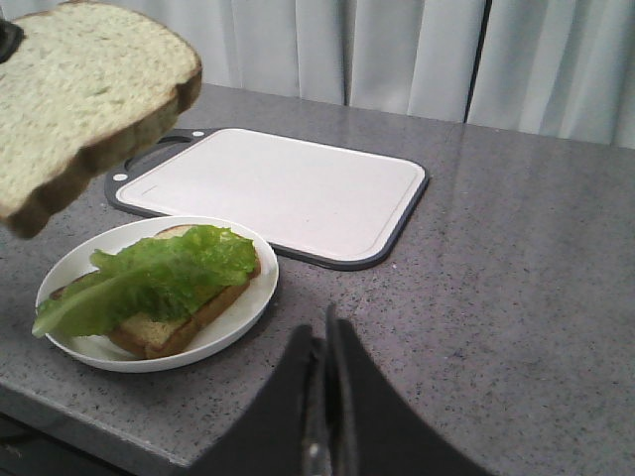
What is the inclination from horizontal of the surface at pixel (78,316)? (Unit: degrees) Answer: 79°.
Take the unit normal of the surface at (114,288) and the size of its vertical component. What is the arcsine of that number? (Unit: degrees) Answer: 37°.
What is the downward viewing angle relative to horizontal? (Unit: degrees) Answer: 34°.
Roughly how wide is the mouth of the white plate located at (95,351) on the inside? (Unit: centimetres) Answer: 17.9 cm.
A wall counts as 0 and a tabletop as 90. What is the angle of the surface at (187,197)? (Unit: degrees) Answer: 90°.
